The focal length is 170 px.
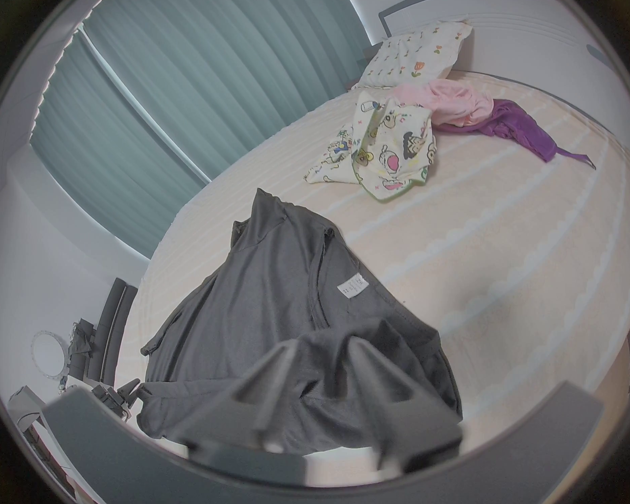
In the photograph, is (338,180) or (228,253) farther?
(228,253)

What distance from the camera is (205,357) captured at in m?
0.239

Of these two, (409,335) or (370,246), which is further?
(370,246)

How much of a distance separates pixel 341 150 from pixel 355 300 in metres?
0.302

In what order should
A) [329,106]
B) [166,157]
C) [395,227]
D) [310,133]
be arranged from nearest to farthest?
[395,227] → [310,133] → [329,106] → [166,157]

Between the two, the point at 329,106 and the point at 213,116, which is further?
the point at 213,116

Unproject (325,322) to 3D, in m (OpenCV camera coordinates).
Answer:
(0.012, 0.079, 0.188)

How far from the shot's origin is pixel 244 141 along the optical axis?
1270 millimetres

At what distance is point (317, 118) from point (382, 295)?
93.5cm

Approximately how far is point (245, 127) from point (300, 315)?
1.565m

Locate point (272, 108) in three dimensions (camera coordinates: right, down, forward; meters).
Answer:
(-0.343, -1.129, 1.127)

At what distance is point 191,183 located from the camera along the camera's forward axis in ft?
4.582

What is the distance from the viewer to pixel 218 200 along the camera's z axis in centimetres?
70.9

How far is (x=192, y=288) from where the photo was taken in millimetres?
392

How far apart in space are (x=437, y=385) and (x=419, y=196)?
0.229 meters

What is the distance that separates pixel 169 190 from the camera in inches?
53.74

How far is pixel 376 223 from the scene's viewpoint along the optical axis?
9.22 inches

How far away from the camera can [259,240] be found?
335mm

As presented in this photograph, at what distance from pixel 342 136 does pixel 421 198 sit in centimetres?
32.6

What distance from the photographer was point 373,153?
0.263m

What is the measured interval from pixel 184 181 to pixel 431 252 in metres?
1.936

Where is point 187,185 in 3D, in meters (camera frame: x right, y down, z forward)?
(-1.226, -0.633, 1.397)

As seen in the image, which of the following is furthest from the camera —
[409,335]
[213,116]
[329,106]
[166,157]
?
[166,157]
